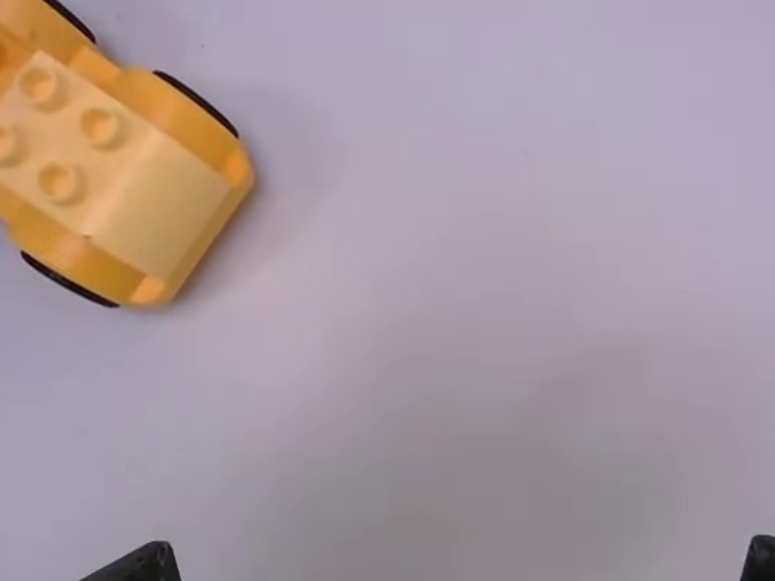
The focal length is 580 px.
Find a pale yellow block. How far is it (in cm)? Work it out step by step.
Position in the image: (78, 155)
Edges: (61, 222), (135, 114)
Size in the image = √((135 - 61)² + (222 - 114)²) = 131 px
True size ≈ 3.1 cm
Distance from the camera = focal length · true size / size in the image = 580 · 3.1 / 131 = 13.7 cm
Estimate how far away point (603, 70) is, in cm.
18.6
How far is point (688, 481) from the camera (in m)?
0.187
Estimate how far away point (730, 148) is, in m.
0.190
